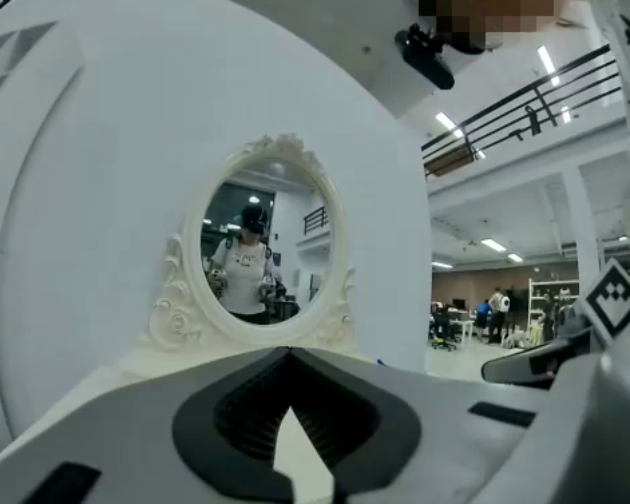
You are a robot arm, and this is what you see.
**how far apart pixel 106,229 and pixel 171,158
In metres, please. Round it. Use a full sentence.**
Between pixel 106,229 and pixel 171,158, the distance is 0.30 m.

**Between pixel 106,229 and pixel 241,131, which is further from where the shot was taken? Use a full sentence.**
For pixel 241,131 versus pixel 106,229, the deeper object is pixel 241,131.

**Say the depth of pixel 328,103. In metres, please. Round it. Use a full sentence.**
Along the camera's viewing axis, pixel 328,103 is 0.85 m out.

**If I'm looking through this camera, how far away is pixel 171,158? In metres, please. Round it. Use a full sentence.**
Pixel 171,158 is at a depth of 0.51 m.

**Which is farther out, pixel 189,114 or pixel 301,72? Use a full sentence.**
Depth comparison of pixel 189,114 and pixel 301,72: the farther is pixel 301,72.

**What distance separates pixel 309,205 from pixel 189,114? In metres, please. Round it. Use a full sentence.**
Pixel 189,114 lies at a distance from pixel 309,205 of about 0.55 m.

